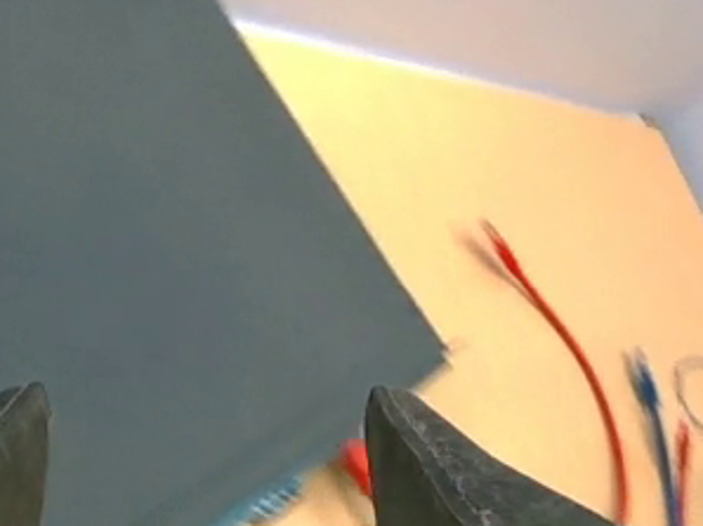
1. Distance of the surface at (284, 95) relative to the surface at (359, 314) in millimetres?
180
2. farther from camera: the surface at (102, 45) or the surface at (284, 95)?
surface at (284, 95)
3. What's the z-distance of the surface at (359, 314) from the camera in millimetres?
465
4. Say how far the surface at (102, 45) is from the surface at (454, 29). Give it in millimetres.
322
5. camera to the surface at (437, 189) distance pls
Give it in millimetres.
638
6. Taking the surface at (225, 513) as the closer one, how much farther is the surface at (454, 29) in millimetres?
327
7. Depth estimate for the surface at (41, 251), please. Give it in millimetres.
359
